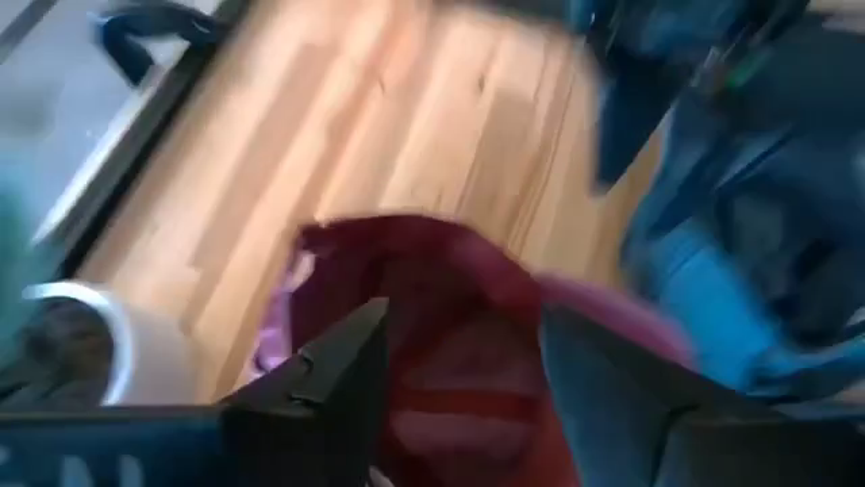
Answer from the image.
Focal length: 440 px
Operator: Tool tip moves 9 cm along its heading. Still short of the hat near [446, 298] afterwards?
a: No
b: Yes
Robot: b: Yes
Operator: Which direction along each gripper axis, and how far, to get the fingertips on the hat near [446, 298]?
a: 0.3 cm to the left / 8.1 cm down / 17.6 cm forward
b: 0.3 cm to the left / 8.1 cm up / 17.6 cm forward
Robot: a: 0.3 cm to the left / 8.1 cm down / 17.6 cm forward
